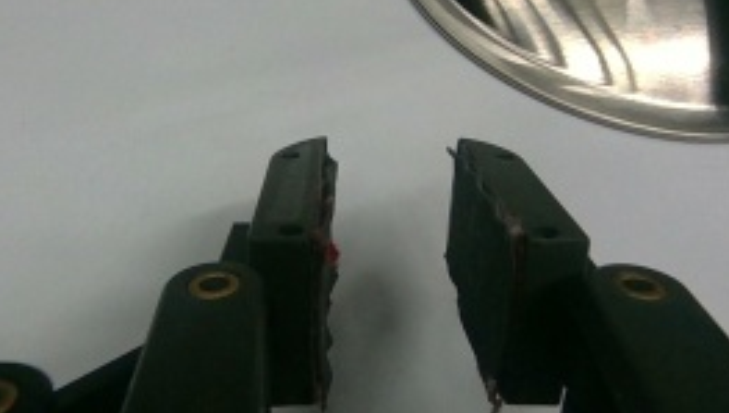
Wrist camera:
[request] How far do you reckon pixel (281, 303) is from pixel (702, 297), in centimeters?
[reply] 10.2 cm.
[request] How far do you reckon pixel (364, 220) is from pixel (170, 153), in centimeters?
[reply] 4.6 cm.
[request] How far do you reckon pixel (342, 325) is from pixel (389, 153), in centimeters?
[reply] 4.4 cm.
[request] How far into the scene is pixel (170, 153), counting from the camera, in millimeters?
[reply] 134 mm.
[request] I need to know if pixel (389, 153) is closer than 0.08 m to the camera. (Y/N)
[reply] N.
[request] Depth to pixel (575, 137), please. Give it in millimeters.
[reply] 152 mm.
